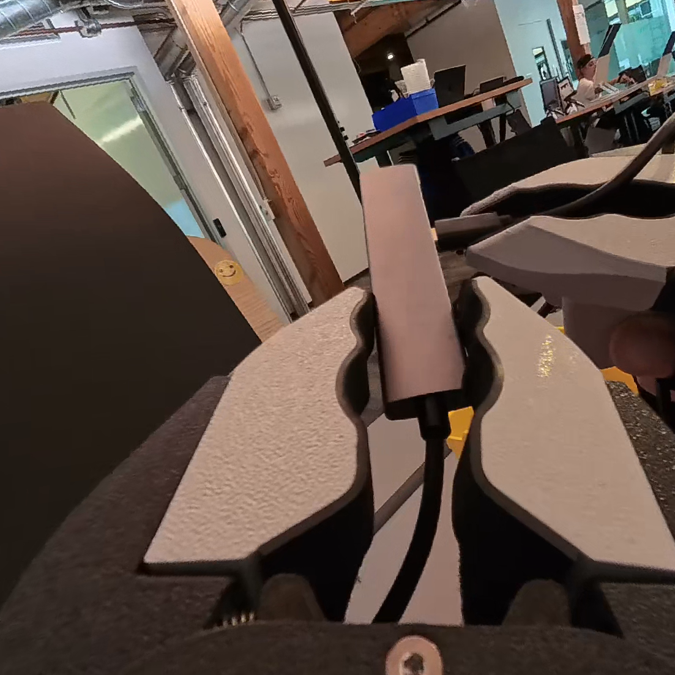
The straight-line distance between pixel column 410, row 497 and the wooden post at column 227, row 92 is 2984 millimeters.
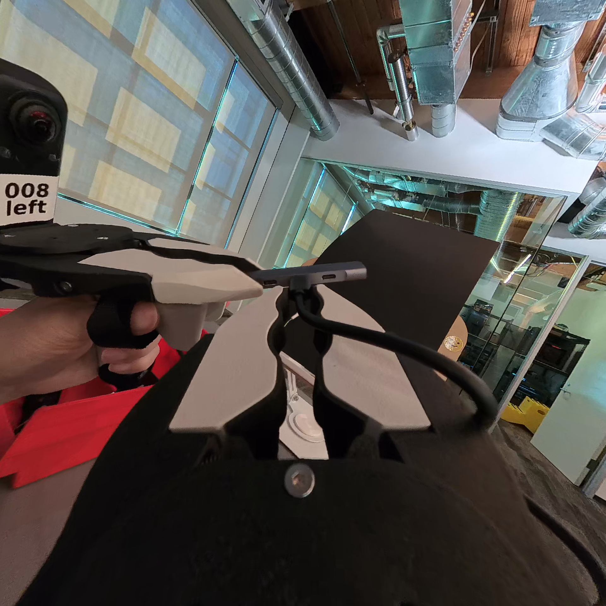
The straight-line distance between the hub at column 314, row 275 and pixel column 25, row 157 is 172 millimeters.
